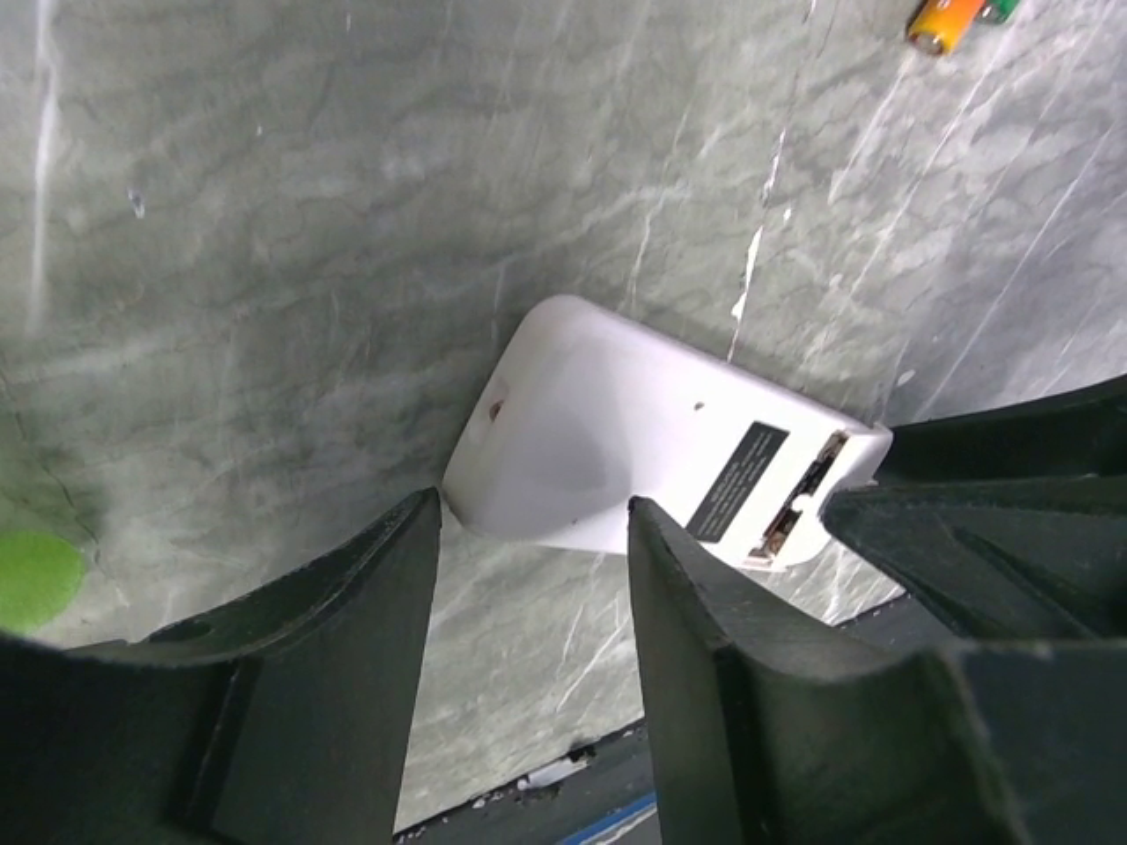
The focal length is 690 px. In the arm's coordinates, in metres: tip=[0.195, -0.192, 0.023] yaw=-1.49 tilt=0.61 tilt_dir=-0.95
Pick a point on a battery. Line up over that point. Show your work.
Battery: pixel (941, 25)
Going straight down, the gripper lands at: (533, 508)
Error right in the image ~ 0.103 m
Error up in the image ~ 0.089 m
Image right, in the arm's axes = (cos(yaw), sin(yaw)) = (cos(-1.49), sin(-1.49)) = (0.081, -0.997)
Image up, in the arm's axes = (-sin(yaw), cos(yaw)) = (0.997, 0.081)
Move = error right * image right + error up * image up = 0.103 * (0.081, -0.997) + 0.089 * (0.997, 0.081) = (0.097, -0.095) m
New position = tip + move = (0.195, -0.192) + (0.097, -0.095) = (0.292, -0.287) m
Length of the move = sqrt(0.097**2 + (-0.095)**2) = 0.136 m
Lined up to begin with (within 0.02 m)? 0.136 >= 0.02, so no
